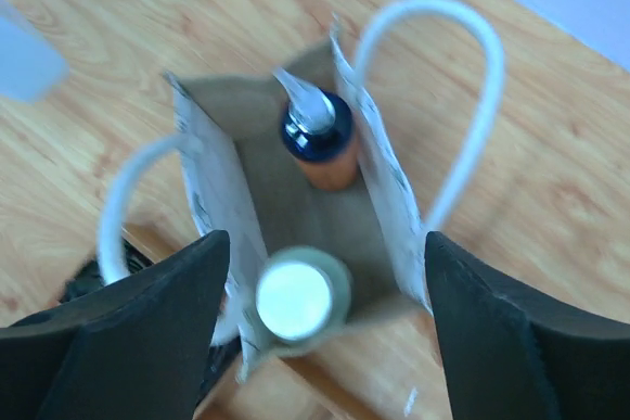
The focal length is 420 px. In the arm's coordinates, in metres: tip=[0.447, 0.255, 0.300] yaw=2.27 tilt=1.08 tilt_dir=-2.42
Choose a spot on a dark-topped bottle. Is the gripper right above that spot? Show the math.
Dark-topped bottle: pixel (322, 143)
Going straight down, the gripper lands at: (347, 263)
Gap right in the picture ≈ -0.014 m
Gap up in the picture ≈ 0.078 m
Picture right, in the arm's axes = (cos(yaw), sin(yaw)) = (cos(2.27), sin(2.27)) = (-0.644, 0.765)
Picture up, in the arm's axes = (-sin(yaw), cos(yaw)) = (-0.765, -0.644)
Move = gap right × picture right + gap up × picture up = -0.014 × (-0.644, 0.765) + 0.078 × (-0.765, -0.644) = (-0.051, -0.061) m
New position = tip + move = (0.447, 0.255) + (-0.051, -0.061) = (0.396, 0.194) m
Distance to move = √((-0.051)² + (-0.061)²) = 0.080 m
Lined up (within 0.02 m)? 0.080 ≥ 0.02, so no
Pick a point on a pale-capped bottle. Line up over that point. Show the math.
Pale-capped bottle: pixel (295, 298)
Going straight down, the gripper lands at: (347, 263)
Gap right in the picture ≈ -0.029 m
Gap up in the picture ≈ -0.027 m
Picture right, in the arm's axes = (cos(yaw), sin(yaw)) = (cos(2.27), sin(2.27)) = (-0.644, 0.765)
Picture up, in the arm's axes = (-sin(yaw), cos(yaw)) = (-0.765, -0.644)
Move = gap right × picture right + gap up × picture up = -0.029 × (-0.644, 0.765) + (-0.027) × (-0.765, -0.644) = (0.039, -0.005) m
New position = tip + move = (0.447, 0.255) + (0.039, -0.005) = (0.486, 0.250) m
Distance to move = √(0.039² + (-0.005)²) = 0.039 m
Lined up to begin with (within 0.02 m)? 0.039 ≥ 0.02, so no
